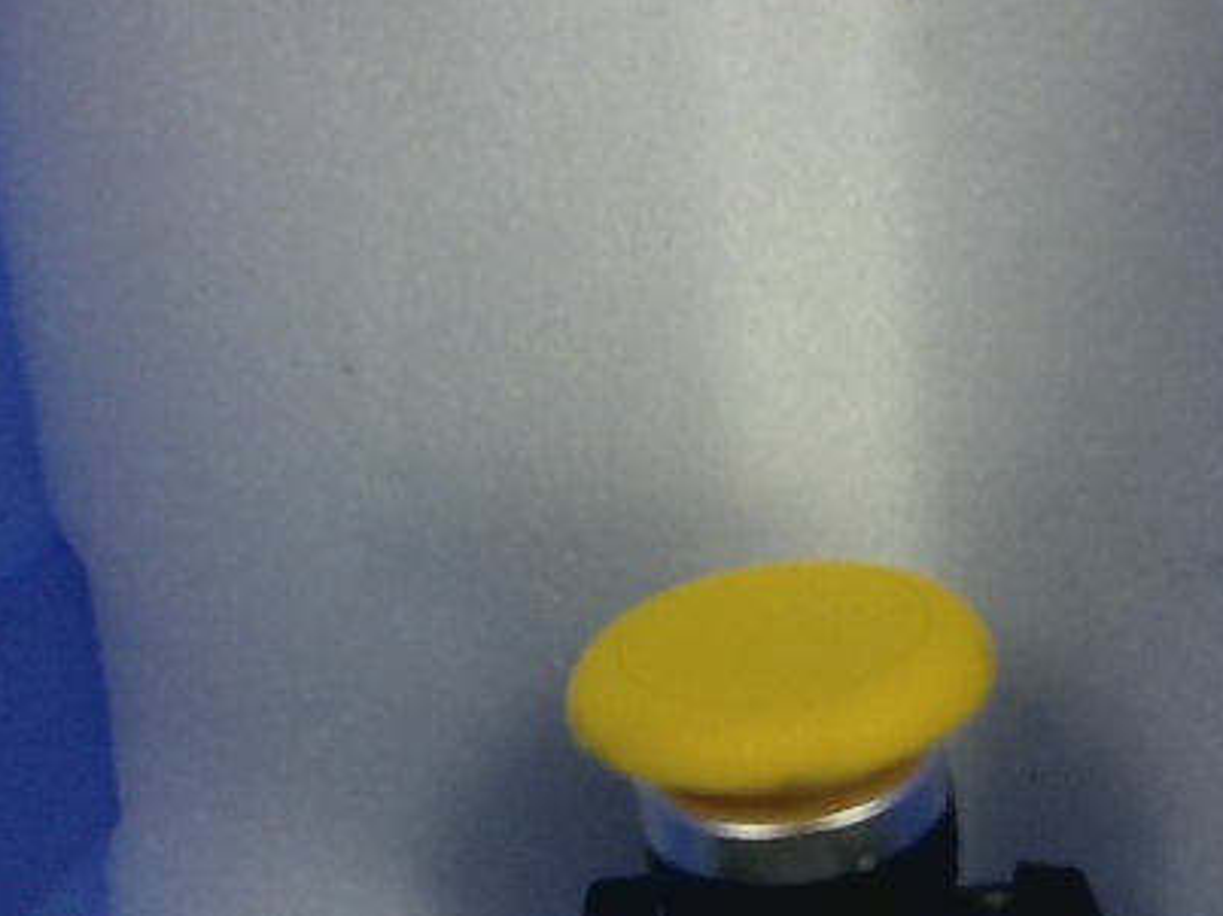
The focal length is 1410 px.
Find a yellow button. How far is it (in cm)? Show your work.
Position in the image: (780, 680)
Edge pixels: (573, 681), (990, 681)
Span in the image = 990 - 573 = 417 px
Actual span ≈ 4.2 cm
Depth = focal length * actual span / span in the image = 1410 * 4.2 / 417 = 14.2 cm
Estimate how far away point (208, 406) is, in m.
0.157
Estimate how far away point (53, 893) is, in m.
0.154
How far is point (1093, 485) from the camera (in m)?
0.160
